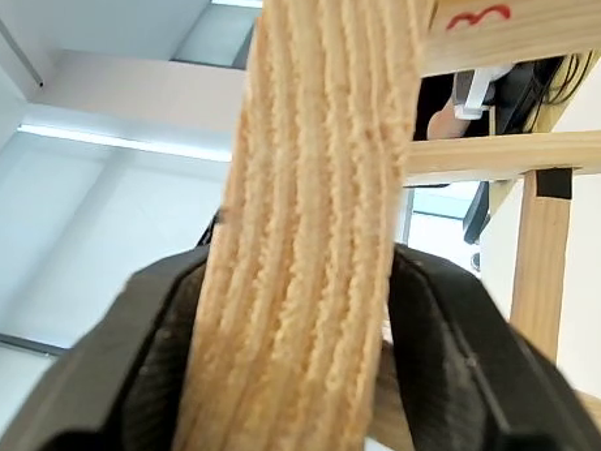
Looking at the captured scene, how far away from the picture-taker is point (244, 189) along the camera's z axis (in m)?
0.070

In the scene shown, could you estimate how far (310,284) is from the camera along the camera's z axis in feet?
0.214

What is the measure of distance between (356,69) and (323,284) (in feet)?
0.129

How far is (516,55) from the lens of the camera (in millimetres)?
105

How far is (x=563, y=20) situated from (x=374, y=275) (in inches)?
3.18

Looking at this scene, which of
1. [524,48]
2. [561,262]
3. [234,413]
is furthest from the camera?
[561,262]

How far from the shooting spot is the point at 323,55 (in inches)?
2.90

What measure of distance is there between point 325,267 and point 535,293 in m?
0.145

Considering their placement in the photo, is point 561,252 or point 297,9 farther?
point 561,252

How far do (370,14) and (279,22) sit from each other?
1.7cm

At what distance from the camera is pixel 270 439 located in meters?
0.061

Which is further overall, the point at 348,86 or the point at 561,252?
the point at 561,252

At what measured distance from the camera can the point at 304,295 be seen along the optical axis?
65 millimetres

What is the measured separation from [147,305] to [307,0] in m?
0.062

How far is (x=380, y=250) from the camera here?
0.216 ft

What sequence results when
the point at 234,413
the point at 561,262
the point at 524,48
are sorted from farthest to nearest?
the point at 561,262 → the point at 524,48 → the point at 234,413

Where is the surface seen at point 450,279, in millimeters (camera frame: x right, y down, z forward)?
(26, 10, 70)

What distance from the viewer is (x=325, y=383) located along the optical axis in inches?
2.46

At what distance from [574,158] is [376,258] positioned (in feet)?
0.514

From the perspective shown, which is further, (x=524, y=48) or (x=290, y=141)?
(x=524, y=48)

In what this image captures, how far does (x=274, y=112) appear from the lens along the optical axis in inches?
2.86

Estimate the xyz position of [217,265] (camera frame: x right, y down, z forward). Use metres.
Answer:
(-0.014, 0.007, 0.067)

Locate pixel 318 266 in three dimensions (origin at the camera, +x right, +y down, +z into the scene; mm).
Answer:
(3, 7, 66)
